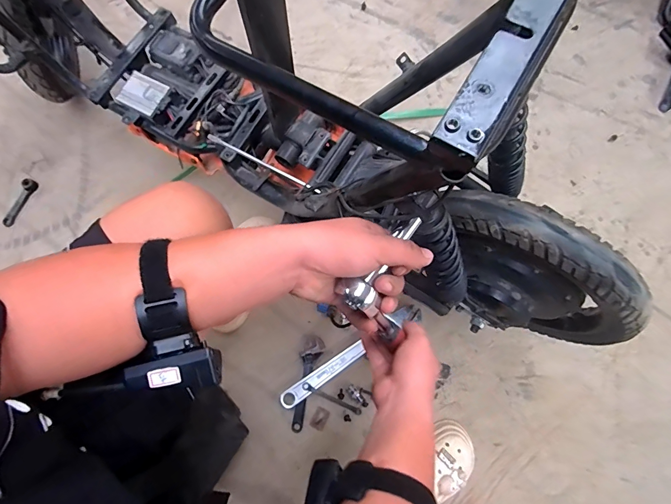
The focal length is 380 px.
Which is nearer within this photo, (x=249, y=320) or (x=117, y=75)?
(x=117, y=75)

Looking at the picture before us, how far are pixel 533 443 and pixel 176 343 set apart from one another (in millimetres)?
807

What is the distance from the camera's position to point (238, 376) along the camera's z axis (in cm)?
82.3

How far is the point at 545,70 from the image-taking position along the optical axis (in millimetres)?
1033

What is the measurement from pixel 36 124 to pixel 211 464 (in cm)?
95.1

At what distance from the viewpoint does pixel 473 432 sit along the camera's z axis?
0.799 m

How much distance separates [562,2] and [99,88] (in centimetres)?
74.7

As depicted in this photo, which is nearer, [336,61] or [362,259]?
[362,259]

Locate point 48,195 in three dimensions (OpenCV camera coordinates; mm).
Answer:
(-722, -141, 945)

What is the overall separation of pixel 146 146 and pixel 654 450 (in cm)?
136.4

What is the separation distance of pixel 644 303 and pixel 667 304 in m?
0.555

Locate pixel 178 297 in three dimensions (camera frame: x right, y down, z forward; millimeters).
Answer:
(-122, 36, 293)

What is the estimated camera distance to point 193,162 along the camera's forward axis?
0.713 meters

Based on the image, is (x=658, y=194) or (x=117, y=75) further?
(x=658, y=194)

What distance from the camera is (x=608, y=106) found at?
1.002 meters

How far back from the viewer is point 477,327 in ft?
2.020

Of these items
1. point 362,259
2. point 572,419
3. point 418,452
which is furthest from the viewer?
point 572,419

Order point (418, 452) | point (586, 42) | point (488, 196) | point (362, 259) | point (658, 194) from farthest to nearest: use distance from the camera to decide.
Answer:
point (586, 42) → point (658, 194) → point (488, 196) → point (418, 452) → point (362, 259)

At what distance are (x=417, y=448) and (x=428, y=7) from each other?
3.806ft

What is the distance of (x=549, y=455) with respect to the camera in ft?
2.579

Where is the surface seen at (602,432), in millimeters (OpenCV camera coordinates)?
(570, 385, 803)

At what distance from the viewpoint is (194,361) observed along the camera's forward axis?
30.0cm

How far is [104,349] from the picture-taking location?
0.287 metres
